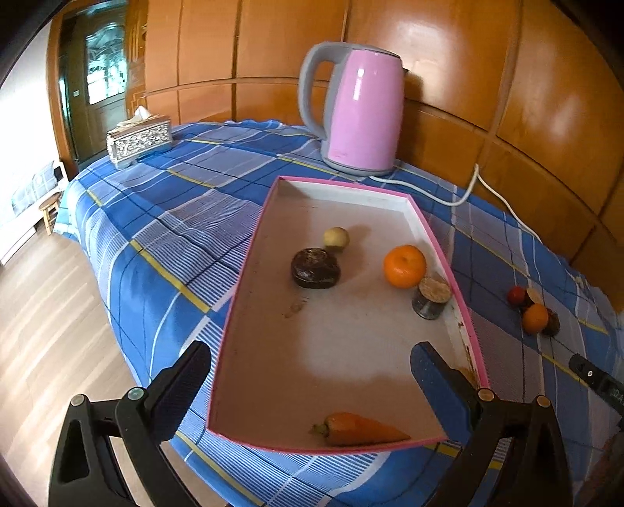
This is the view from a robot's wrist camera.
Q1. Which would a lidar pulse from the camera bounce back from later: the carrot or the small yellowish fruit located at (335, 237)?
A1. The small yellowish fruit

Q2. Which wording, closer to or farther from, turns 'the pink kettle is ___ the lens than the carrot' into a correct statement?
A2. Farther from

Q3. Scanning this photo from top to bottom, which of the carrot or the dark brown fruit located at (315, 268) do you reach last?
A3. The carrot

